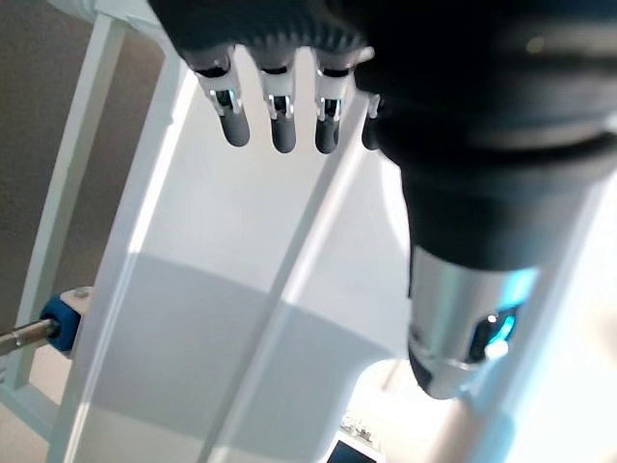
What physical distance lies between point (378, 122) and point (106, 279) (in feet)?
0.878

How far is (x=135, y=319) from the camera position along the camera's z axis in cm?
24.4

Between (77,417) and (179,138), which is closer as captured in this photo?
(179,138)

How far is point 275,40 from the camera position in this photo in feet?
0.230

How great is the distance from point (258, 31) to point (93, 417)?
330 millimetres

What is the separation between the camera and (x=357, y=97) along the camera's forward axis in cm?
19.3

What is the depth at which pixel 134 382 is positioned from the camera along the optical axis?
0.817ft

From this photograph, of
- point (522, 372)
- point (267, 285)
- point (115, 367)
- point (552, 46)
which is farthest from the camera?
point (115, 367)

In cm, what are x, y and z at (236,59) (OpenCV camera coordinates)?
(-5.4, -12.8, 20.7)

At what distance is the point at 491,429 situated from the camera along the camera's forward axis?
17.2 cm

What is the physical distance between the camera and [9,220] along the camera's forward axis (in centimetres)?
56.0

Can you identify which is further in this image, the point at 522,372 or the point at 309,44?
the point at 522,372

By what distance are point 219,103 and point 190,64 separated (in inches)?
1.65

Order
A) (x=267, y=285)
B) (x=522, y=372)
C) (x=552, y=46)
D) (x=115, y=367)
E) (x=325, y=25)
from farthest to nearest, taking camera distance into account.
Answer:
1. (x=115, y=367)
2. (x=267, y=285)
3. (x=522, y=372)
4. (x=325, y=25)
5. (x=552, y=46)

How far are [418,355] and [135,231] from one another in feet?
0.744

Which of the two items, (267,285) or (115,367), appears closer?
(267,285)

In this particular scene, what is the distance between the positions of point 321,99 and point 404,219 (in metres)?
0.089

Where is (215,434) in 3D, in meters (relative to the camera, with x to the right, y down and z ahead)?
(-0.077, 0.144, 0.232)

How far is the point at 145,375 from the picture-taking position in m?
0.246

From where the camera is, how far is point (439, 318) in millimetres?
76

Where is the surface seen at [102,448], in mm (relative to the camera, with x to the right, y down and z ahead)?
(-187, 176, 263)

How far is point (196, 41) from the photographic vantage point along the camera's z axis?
0.253 ft

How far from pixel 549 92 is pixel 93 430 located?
367 millimetres
